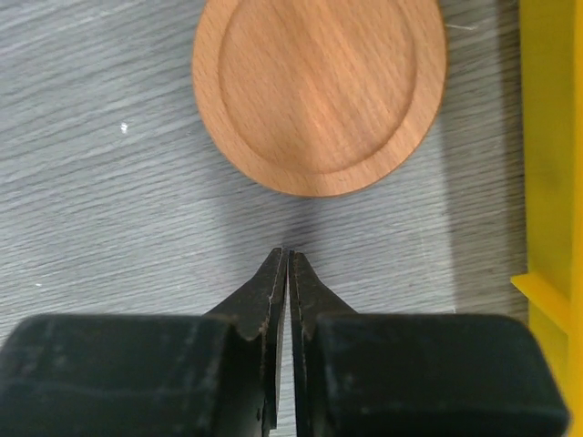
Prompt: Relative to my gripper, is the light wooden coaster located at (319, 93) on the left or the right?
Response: right

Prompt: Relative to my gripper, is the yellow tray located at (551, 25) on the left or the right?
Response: right

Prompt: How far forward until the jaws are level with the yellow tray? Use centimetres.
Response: 2.4

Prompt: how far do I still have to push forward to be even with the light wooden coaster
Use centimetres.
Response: 3.5

